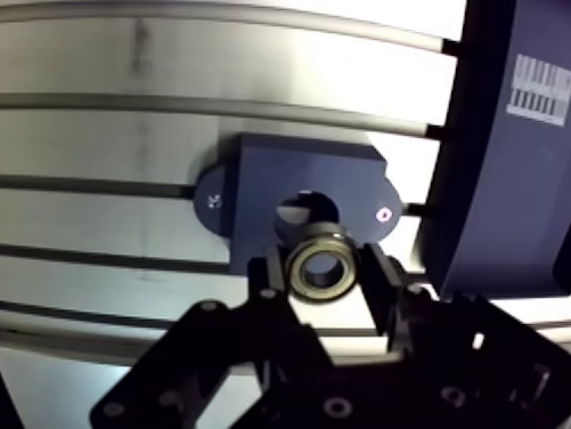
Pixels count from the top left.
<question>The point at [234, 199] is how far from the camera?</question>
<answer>23.1 centimeters.</answer>
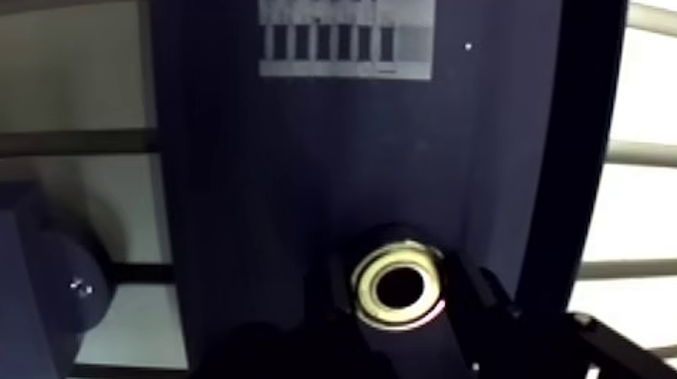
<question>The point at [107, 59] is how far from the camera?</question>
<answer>15.4 centimeters.</answer>
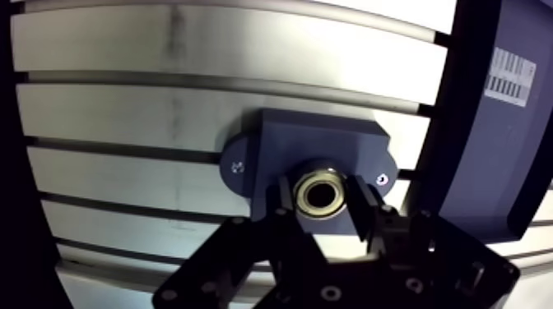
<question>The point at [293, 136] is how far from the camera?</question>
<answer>17.1 centimeters.</answer>
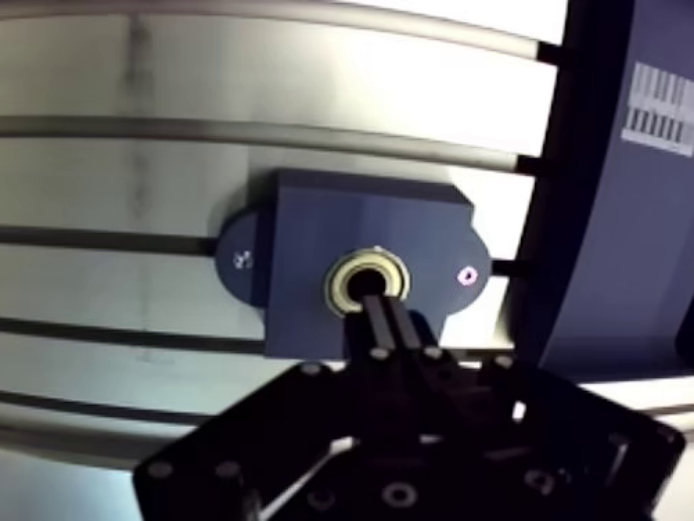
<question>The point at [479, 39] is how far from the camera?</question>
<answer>19.8 centimeters.</answer>
